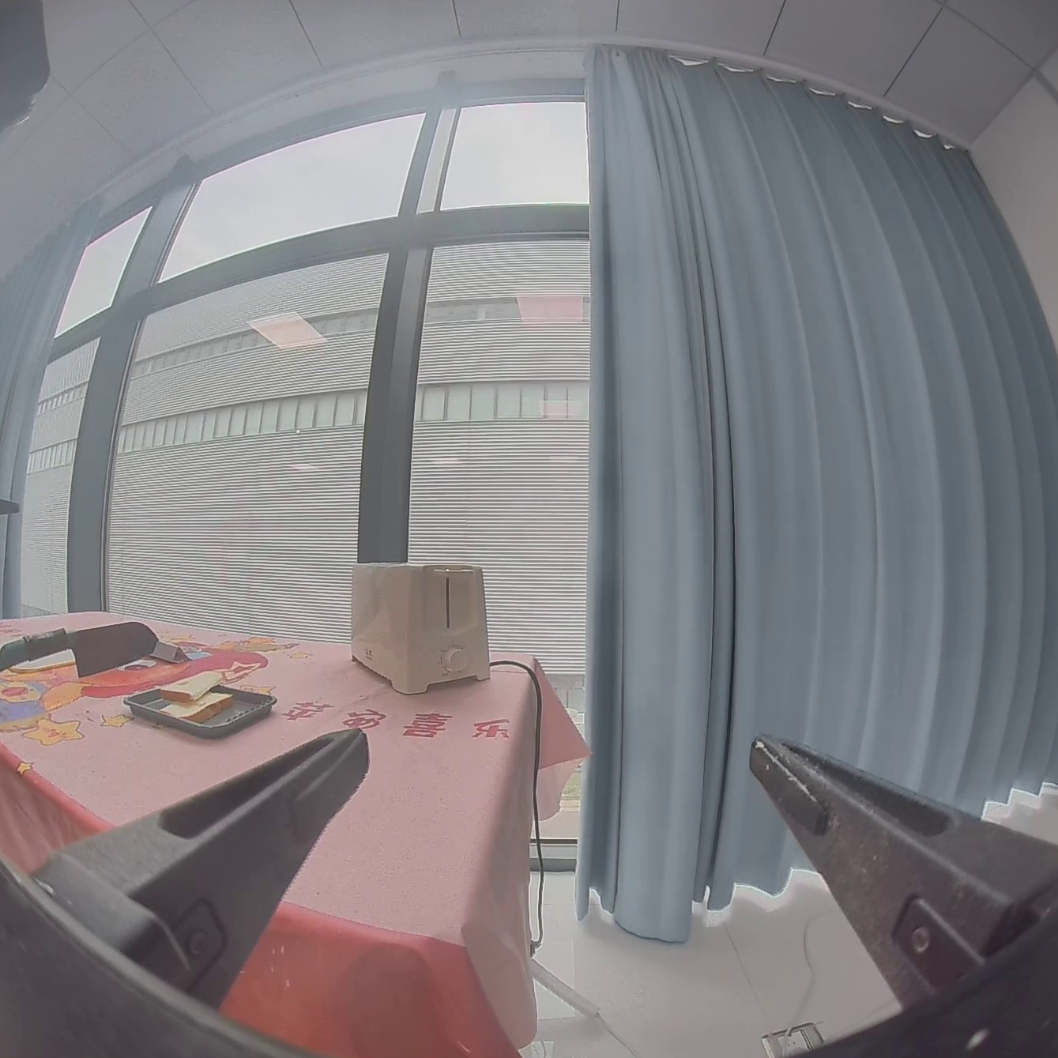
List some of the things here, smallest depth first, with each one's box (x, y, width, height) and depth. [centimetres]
black tray: [123, 685, 153, 54]; 37.6 cm
beige toaster: [352, 563, 138, 131]; 49.7 cm

